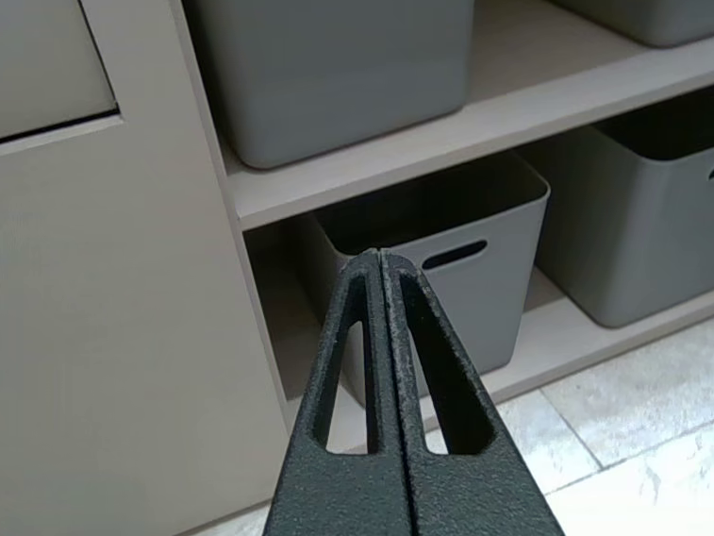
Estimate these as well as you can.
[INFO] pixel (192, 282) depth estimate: 52.2cm
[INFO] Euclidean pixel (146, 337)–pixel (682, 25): 62.8cm
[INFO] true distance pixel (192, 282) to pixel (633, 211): 54.6cm
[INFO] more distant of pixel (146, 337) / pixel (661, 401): Pixel (661, 401)
